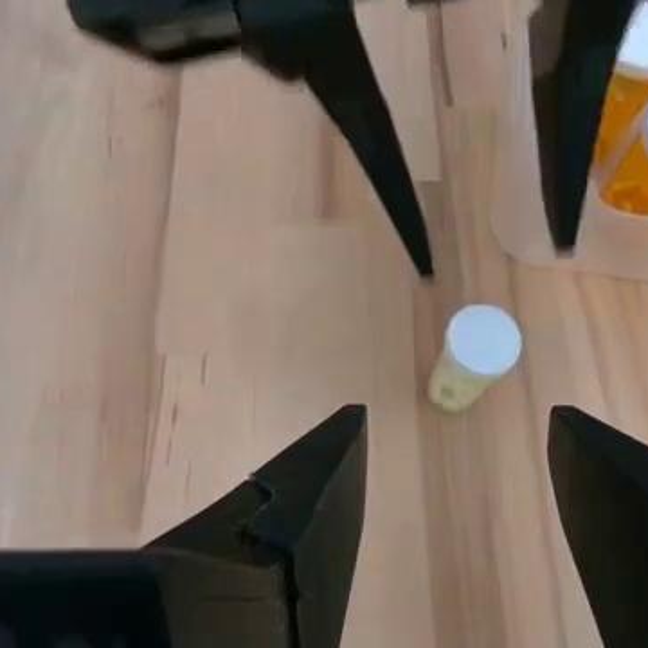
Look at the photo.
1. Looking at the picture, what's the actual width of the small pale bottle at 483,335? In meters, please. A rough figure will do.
About 0.02 m.
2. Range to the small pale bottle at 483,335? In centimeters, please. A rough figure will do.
About 19 cm.
